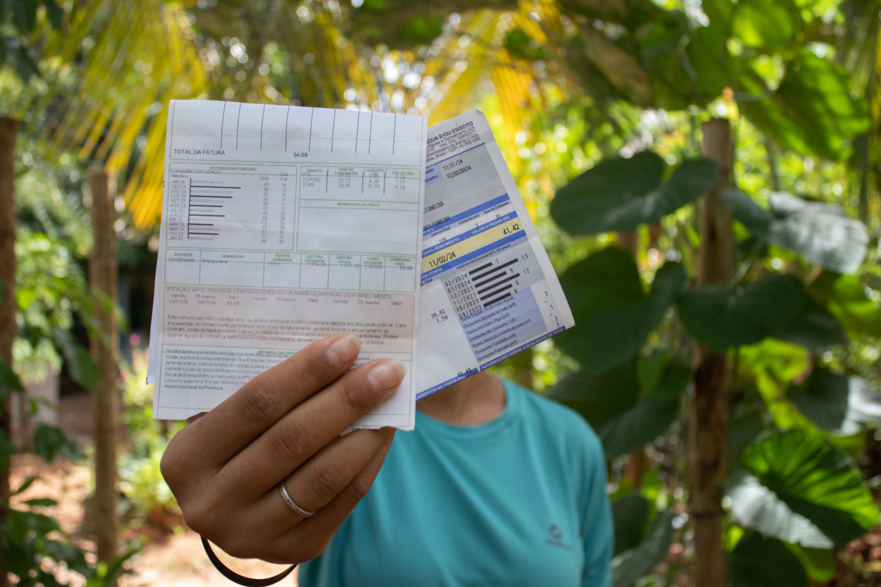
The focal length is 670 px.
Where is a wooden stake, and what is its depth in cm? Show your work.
Position in the image: (105, 364)
Endpoints: (100, 172), (107, 560)
Span in pixels = sqrt((107 - 100)^2 + (560 - 172)^2) = 388 px
Physical span: about 117.5 cm
Depth = focal length * physical span / span in pixels = 670 * 117.5 / 388 = 202.9 cm
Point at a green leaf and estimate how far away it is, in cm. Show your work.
Position in the image: (628, 194)
Endpoints: (551, 213), (718, 171)
Span in pixels = sqrt((718 - 551)^2 + (213 - 171)^2) = 172 px
Physical span: about 27.6 cm
Depth = focal length * physical span / span in pixels = 670 * 27.6 / 172 = 107.5 cm
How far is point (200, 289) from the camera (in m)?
0.520
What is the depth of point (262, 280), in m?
0.520
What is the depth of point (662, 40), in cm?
135.1
